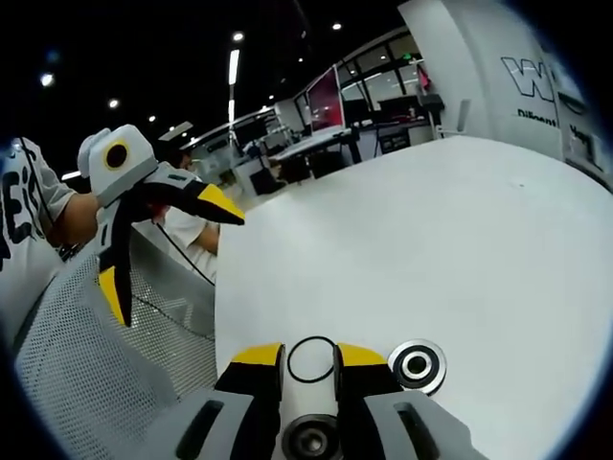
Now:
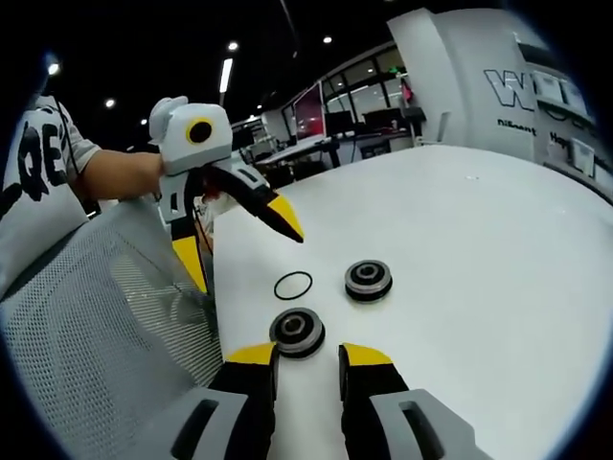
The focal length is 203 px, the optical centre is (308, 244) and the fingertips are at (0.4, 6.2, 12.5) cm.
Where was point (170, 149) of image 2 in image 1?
[96, 183]
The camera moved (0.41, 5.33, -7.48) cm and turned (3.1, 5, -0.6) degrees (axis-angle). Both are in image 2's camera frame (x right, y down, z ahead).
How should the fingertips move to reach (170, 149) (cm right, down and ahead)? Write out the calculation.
Match in image 1: (96, 183)
Lens distortion: too large to triangulate
Estimated depth ~ 13.7 cm
Right of the camera ~ -12.5 cm
Down from the camera ~ -8.5 cm
From the fingertips = (right, down, depth) - fingertips = (-12.5, -8.5, 13.7) - (0.4, 6.2, 12.5) = (-12.9, -14.7, 1.2) cm
Would closing now pinch that exact spot? no
